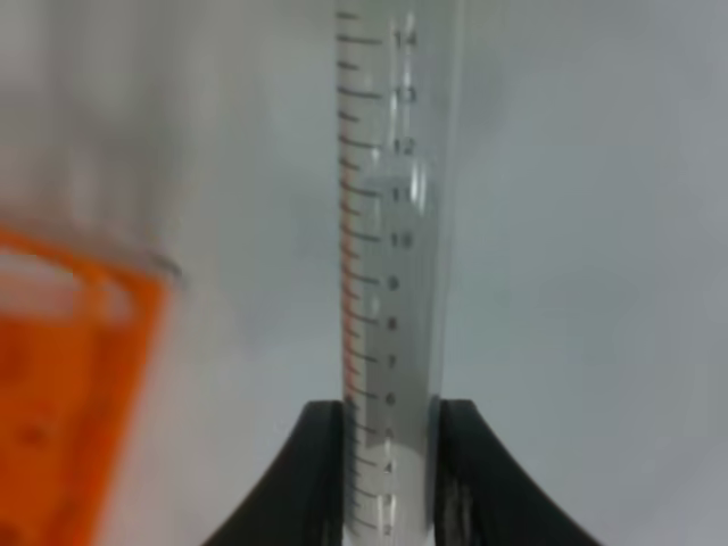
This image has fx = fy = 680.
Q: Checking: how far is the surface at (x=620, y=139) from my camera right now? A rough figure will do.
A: That's 11 inches.
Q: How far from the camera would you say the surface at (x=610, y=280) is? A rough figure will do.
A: It's 11 inches away.
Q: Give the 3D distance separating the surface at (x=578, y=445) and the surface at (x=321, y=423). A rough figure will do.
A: They're about 7 inches apart.
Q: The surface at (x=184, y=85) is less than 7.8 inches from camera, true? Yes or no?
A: No.
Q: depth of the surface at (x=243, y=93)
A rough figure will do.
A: It's about 11 inches away.
